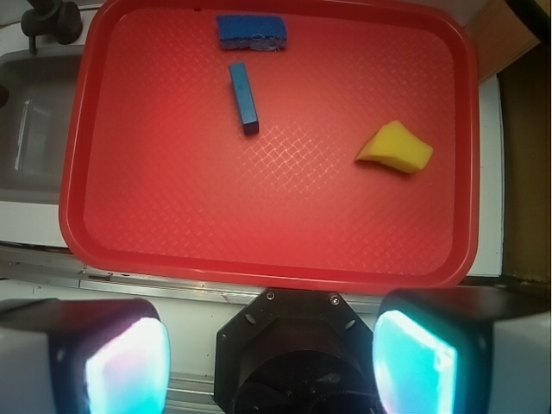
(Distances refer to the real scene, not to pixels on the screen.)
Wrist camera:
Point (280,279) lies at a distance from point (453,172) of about 8in.
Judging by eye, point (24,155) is 11in from the camera.
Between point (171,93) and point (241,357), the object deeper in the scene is point (171,93).
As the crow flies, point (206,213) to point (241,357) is 5in.
